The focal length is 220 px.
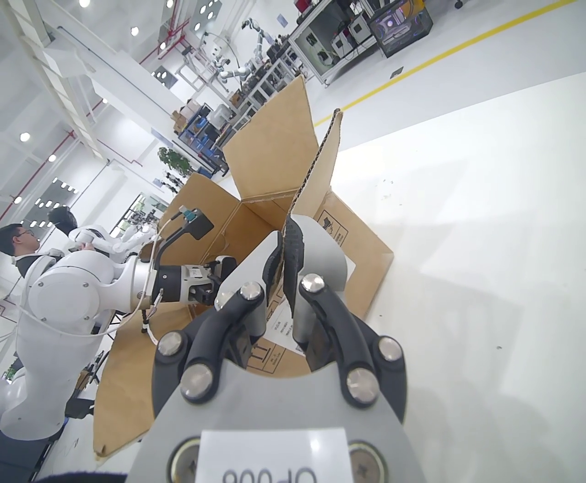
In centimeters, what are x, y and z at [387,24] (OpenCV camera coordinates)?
(107.9, -215.4, 207.1)

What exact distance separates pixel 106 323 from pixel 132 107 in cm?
719.4

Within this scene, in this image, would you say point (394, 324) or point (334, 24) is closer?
point (394, 324)

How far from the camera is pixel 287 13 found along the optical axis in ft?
15.493

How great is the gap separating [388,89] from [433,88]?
1.768 ft

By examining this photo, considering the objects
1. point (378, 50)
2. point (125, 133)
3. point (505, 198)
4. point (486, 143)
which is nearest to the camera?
point (505, 198)

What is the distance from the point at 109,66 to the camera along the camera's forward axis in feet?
16.749

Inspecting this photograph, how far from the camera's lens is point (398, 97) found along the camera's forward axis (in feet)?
5.706

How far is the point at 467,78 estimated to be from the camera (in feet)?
4.177

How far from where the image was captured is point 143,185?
7.034 m

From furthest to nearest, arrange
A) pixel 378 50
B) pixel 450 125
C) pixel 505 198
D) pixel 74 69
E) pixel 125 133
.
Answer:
1. pixel 125 133
2. pixel 74 69
3. pixel 378 50
4. pixel 450 125
5. pixel 505 198

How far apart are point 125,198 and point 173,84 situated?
3.754 metres

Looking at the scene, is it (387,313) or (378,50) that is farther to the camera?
(378,50)

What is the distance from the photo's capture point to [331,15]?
2779 mm

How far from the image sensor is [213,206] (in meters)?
0.468

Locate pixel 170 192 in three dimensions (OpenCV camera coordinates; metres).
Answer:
(-3.643, -1.322, 7.044)

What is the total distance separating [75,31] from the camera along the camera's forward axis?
420.5 centimetres

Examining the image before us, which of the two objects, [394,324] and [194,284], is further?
[194,284]

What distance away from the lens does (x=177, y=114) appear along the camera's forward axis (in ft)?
19.374

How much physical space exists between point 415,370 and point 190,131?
6.962 m

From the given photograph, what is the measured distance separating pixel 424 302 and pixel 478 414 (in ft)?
0.378

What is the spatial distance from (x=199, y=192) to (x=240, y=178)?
0.091 m

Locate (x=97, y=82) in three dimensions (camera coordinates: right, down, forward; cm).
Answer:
(-452.5, -371.8, 503.8)
